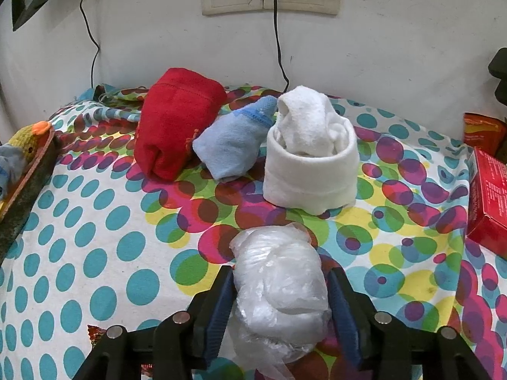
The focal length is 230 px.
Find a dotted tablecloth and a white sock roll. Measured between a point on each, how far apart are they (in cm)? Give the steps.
Dotted tablecloth: pixel (92, 241), depth ≈ 13.6 cm
White sock roll: pixel (312, 161), depth ≈ 11.6 cm
Gap across the image ≈ 16.8 cm
Depth gap = 13.6 - 11.6 = 2.0 cm
Straight-line distance = √(gap across the image² + depth gap²) = √(16.8² + 2.0²) = 16.9 cm
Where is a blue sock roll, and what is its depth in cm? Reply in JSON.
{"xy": [232, 142], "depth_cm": 14.5}
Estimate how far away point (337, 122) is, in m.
0.117
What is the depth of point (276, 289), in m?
0.087
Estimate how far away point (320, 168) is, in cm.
11.9
